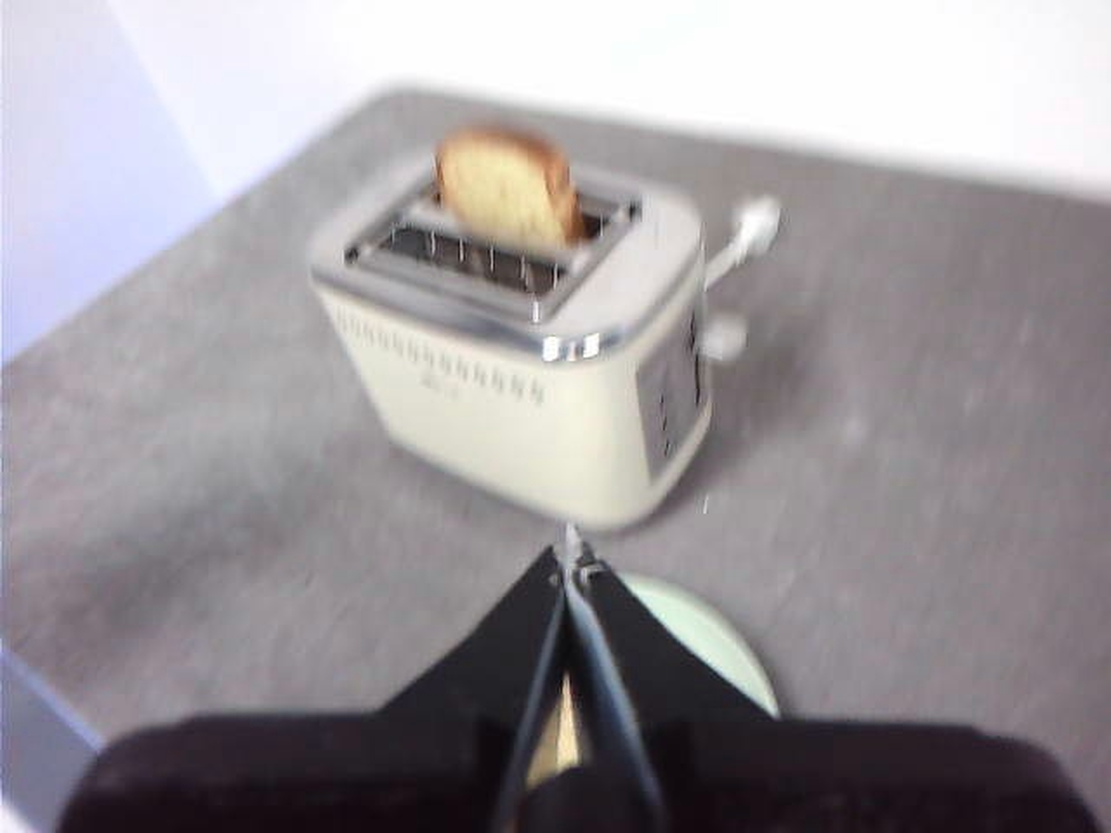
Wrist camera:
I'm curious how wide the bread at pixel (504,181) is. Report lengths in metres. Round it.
The bread at pixel (504,181): about 0.07 metres.
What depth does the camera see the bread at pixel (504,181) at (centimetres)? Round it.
Estimated at 49 centimetres.
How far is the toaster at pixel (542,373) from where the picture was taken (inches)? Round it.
About 17 inches.
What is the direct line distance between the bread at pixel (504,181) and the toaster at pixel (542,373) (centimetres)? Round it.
About 14 centimetres.
